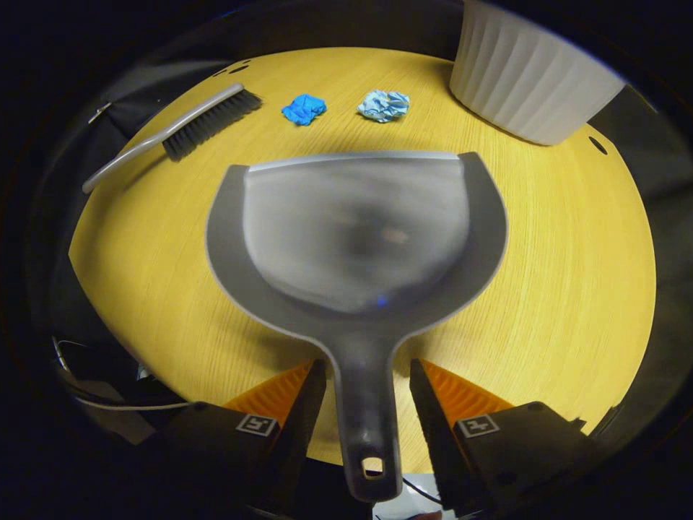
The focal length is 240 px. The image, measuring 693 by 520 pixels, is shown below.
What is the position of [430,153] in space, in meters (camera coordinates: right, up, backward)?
(0.072, 0.108, -0.174)

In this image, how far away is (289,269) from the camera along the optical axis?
16.7 cm

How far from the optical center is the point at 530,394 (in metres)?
0.123

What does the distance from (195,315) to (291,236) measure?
119mm

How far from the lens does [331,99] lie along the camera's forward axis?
0.225m

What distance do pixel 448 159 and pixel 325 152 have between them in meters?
0.114

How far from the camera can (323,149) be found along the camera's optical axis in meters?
0.200

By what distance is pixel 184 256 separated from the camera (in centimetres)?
18.1

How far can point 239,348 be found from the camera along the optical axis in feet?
0.517

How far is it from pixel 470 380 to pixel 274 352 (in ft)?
0.500

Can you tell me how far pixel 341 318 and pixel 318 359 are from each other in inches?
1.50

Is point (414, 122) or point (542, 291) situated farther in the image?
point (414, 122)

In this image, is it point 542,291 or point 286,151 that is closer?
point 542,291

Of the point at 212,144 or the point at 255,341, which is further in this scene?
the point at 212,144

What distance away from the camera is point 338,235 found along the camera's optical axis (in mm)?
170

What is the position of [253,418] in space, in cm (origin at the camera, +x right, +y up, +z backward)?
(-4.0, -7.2, -6.7)

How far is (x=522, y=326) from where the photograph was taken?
0.143m

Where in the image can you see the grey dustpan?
(355, 231)
